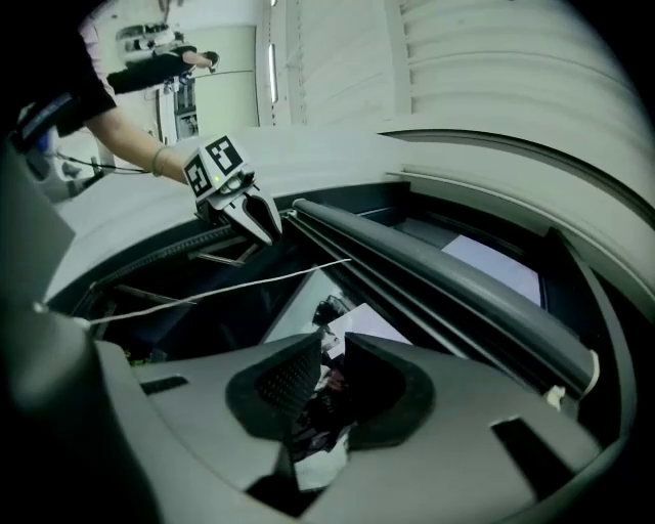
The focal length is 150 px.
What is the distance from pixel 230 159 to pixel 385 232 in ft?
0.855

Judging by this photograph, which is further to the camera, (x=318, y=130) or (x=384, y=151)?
(x=384, y=151)

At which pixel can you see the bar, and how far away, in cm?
(450, 287), 14.5 cm

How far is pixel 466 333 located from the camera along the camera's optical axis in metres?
0.118

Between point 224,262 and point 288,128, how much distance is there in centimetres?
49.1

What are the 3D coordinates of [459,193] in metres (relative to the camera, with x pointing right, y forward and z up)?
(0.617, 0.576, 0.304)

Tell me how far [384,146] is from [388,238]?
69.0 cm

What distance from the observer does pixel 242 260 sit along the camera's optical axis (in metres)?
0.484

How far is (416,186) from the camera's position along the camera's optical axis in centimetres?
77.3

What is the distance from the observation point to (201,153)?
142 millimetres

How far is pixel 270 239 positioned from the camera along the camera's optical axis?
0.251 m

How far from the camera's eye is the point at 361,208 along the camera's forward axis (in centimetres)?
71.1

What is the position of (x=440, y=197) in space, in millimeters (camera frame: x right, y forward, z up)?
(573, 665, 314)

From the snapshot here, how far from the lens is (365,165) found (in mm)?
640

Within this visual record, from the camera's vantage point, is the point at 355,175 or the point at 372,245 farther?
the point at 355,175

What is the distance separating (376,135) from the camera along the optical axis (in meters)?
0.591

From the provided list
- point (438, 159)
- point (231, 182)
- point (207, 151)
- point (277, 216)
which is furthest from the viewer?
point (438, 159)

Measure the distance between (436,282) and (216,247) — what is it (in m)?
0.549
